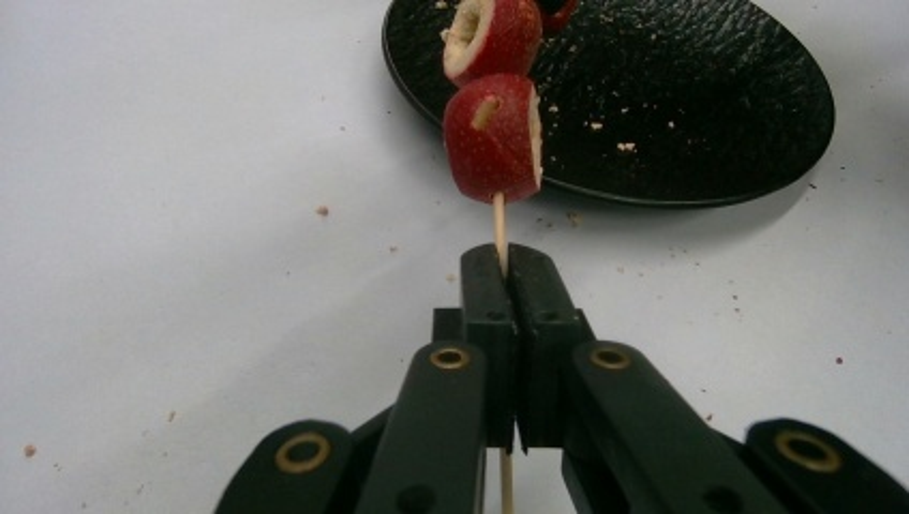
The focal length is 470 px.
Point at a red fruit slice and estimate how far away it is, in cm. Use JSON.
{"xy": [489, 123], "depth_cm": 8.7}
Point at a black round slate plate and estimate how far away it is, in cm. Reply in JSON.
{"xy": [682, 78], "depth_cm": 23.1}
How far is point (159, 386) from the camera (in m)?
0.136
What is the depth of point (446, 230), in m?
0.176
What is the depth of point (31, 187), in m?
0.175
